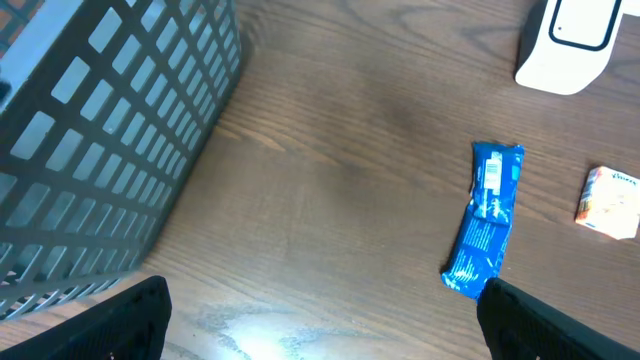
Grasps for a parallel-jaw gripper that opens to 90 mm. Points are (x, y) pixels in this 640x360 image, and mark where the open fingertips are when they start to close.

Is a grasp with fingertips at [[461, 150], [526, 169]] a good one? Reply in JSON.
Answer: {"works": false, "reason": "off_balance"}

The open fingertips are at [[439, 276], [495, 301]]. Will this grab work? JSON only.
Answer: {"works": false, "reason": "off_balance"}

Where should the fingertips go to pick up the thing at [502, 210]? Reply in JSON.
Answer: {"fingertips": [[452, 206], [516, 226]]}

